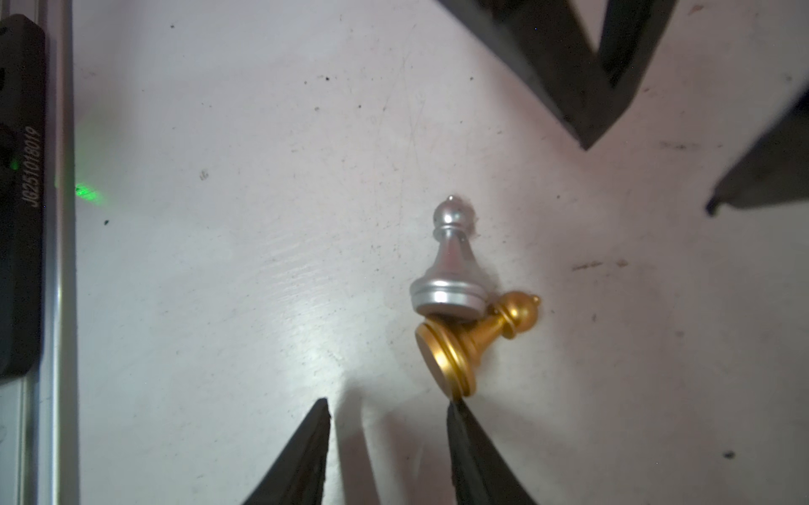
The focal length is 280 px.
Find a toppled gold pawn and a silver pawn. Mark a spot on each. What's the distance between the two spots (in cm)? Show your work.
Toppled gold pawn: pixel (453, 344), depth ≈ 8.7 cm
Silver pawn: pixel (451, 291), depth ≈ 9.1 cm
Difference in the image plane ≈ 1.5 cm
Depth difference = 9.1 − 8.7 = 0.4 cm
Straight-line distance = √(difference in the image plane² + depth difference²) = √(1.5² + 0.4²) = 1.6 cm
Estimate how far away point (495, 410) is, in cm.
9.7
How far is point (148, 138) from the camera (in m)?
0.146
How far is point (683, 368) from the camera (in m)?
0.091
